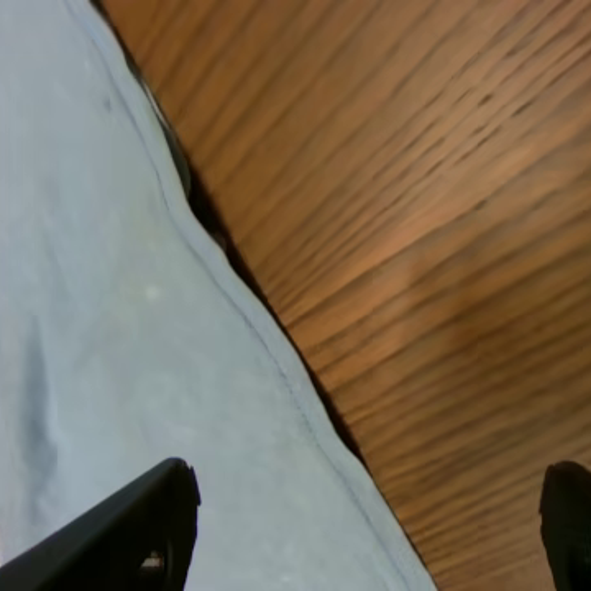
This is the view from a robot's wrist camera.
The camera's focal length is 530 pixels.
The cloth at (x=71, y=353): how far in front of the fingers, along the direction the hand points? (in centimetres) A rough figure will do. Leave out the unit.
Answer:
13
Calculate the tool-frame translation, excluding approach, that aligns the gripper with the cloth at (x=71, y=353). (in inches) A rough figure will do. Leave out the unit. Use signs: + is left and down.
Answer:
+5, +2
